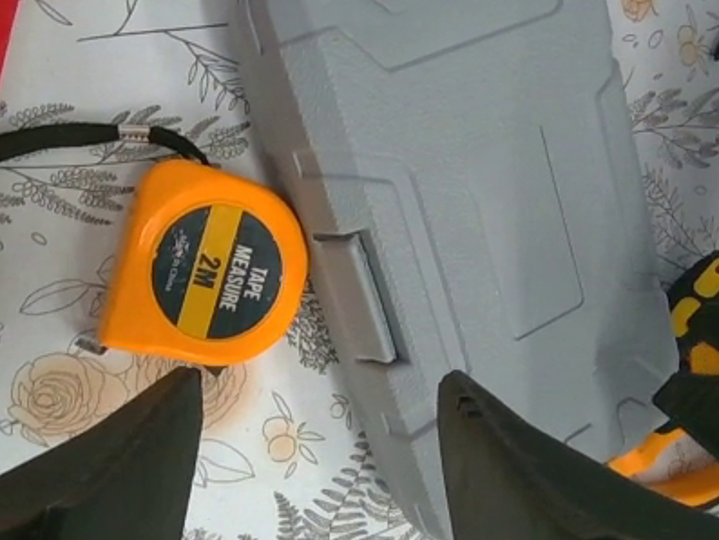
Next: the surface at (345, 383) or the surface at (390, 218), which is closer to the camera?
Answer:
The surface at (390, 218)
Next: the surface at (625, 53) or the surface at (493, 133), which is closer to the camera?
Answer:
The surface at (493, 133)
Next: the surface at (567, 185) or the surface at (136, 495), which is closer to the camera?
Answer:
The surface at (136, 495)
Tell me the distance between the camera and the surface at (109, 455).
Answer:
9.5 cm
